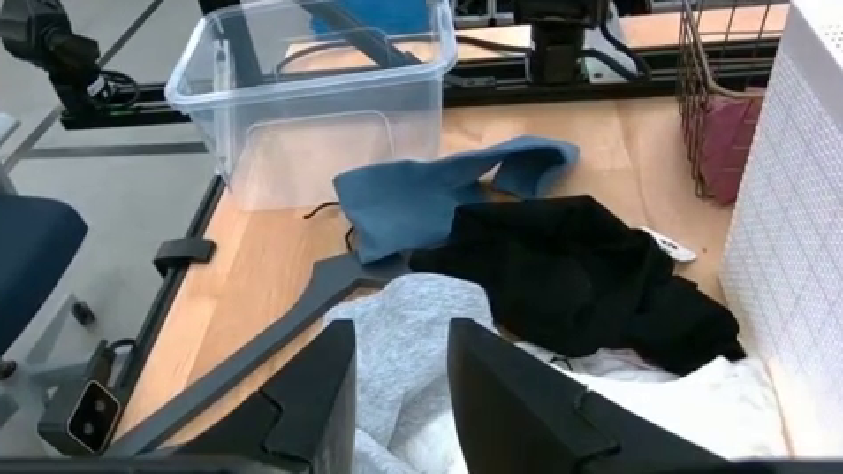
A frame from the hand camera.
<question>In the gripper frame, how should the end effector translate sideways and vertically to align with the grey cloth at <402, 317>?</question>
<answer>Aligning the claw with the grey cloth at <402, 317> in the gripper's own frame takes 2.3cm right and 9.8cm down.</answer>
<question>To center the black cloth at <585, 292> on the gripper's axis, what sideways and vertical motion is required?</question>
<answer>In gripper coordinates, pointing the fingers straight at the black cloth at <585, 292> calls for a shift of 15.4cm right and 11.1cm down.</answer>
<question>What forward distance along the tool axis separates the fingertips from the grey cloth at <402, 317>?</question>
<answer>The axial distance from the jaws to the grey cloth at <402, 317> is 19.6cm.</answer>
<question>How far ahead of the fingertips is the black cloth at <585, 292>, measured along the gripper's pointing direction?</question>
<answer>Only counting the approach direction, the black cloth at <585, 292> is forward of the fingertip plane by 25.6cm.</answer>
